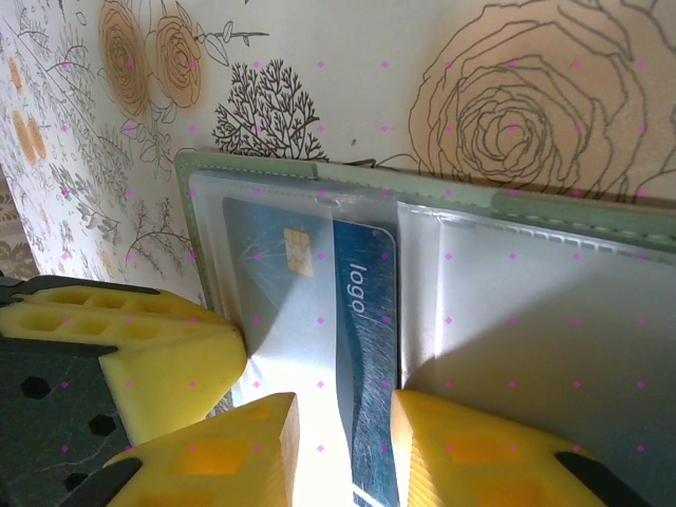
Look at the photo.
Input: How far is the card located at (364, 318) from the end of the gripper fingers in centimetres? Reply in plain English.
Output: Measured at the fingertips, my distance to the card located at (364, 318) is 2.2 cm.
